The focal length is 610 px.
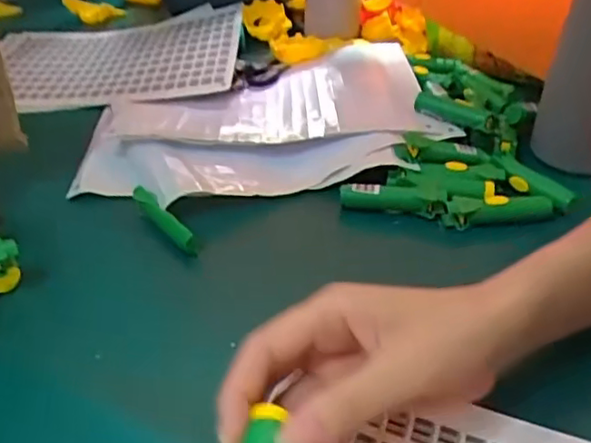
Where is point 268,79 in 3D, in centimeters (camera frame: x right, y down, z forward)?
(-2.9, -15.3, 66.1)

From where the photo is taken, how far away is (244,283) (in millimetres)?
467

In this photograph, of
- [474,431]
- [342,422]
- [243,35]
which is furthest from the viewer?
[243,35]

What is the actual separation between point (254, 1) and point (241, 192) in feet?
1.280

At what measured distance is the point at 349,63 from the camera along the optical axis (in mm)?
629

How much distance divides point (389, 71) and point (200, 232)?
289 mm

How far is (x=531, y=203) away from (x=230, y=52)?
0.380 meters

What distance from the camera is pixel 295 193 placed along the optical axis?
487mm

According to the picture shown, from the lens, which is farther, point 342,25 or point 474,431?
point 342,25

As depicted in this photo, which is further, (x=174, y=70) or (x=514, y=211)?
(x=174, y=70)

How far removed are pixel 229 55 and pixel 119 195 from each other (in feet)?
0.850

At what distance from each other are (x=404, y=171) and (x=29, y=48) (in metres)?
0.530

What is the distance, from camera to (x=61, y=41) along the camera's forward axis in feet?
2.584

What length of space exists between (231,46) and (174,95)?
4.10 inches

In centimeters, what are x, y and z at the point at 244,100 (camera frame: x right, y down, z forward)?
(-5.2, -12.3, 62.5)

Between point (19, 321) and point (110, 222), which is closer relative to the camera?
point (19, 321)

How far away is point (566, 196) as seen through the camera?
1.506 feet

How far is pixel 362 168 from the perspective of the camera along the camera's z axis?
479 mm

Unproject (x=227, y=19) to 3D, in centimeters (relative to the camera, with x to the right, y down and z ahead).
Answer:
(-8.1, -23.9, 72.8)

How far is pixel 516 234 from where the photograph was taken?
0.453 metres

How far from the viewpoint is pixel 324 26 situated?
84.7cm

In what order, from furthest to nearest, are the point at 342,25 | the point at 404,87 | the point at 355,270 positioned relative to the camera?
the point at 342,25 → the point at 404,87 → the point at 355,270

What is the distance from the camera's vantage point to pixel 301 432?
9.35 inches
